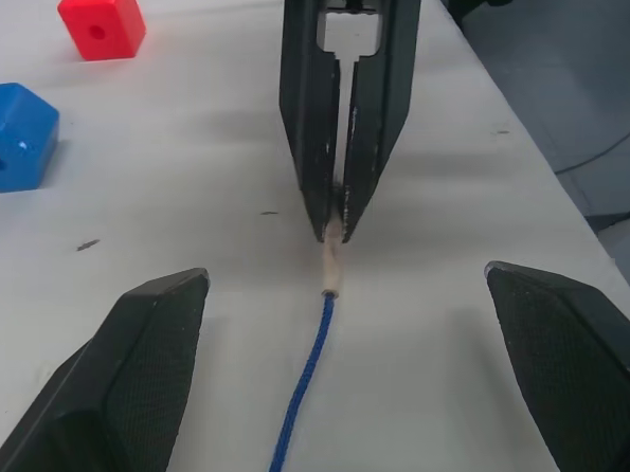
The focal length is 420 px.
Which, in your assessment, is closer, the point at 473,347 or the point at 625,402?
the point at 625,402

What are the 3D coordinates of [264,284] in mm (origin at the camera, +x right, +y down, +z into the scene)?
(-15, 14, 124)

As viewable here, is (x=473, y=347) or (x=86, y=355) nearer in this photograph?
(x=86, y=355)

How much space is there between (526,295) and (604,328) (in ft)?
0.060

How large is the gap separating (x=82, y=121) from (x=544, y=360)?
201 millimetres

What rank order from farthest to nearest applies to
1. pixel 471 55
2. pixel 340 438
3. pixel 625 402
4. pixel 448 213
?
pixel 471 55 → pixel 448 213 → pixel 340 438 → pixel 625 402

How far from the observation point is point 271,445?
0.097 meters

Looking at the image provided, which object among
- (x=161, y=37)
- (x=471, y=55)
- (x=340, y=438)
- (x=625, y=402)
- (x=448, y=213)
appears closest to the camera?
(x=625, y=402)

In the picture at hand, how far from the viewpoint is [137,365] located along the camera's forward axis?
6.4 cm

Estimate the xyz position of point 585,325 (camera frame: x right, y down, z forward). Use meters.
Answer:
(0.043, 0.014, 0.066)

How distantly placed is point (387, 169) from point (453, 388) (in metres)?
0.080

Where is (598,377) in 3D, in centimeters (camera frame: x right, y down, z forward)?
(4.4, 2.2, 6.3)

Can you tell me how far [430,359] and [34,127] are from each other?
0.525 ft

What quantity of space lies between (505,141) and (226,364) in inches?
5.18

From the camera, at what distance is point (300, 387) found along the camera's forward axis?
0.105 metres

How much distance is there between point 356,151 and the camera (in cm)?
11.3

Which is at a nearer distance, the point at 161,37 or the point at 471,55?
the point at 471,55

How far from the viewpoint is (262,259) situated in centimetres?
12.9

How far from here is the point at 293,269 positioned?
0.414 feet

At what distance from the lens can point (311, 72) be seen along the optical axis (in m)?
0.111

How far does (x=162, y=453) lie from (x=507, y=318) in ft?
0.244

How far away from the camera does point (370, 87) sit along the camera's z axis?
0.362ft

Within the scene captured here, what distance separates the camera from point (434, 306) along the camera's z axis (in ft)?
0.383
